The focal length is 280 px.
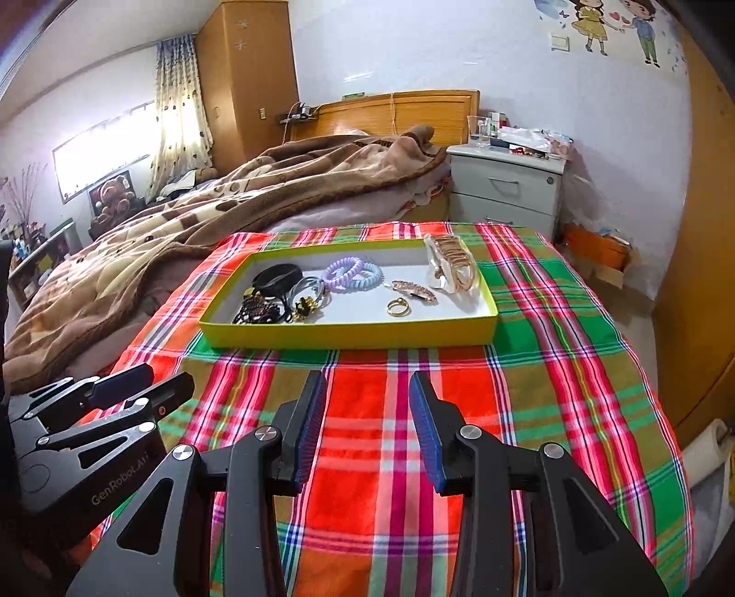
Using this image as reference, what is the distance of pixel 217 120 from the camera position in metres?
1.723

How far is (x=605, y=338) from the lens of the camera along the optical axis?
0.691ft

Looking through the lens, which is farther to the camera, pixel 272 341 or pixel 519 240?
pixel 519 240

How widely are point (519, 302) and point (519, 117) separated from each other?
1.213m

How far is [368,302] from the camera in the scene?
29.5 centimetres

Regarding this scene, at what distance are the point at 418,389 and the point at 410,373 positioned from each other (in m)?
0.115

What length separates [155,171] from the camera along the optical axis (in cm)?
167.2

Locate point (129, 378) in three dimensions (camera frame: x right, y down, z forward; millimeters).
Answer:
(-159, 47, 137)

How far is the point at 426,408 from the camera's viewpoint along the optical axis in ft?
0.305

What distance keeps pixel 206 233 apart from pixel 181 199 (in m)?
0.934

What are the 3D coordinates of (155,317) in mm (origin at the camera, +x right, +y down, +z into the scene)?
(-295, 12, 316)

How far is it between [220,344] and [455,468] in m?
0.254

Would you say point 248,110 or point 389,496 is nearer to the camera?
point 389,496

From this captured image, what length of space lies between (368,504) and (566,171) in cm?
119.9

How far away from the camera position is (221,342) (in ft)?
0.831

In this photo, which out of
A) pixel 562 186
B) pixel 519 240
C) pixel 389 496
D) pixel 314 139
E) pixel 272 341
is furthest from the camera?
pixel 314 139

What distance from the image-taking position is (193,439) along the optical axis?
17.8 cm

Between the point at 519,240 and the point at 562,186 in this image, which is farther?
the point at 562,186

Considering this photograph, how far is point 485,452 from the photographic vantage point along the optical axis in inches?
2.65

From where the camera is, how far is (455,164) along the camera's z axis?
2.748ft

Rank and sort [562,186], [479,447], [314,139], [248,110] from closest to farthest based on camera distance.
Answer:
[479,447] < [562,186] < [314,139] < [248,110]

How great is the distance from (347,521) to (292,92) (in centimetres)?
245.0

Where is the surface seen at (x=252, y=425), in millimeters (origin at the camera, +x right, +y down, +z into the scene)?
(-86, 89, 190)
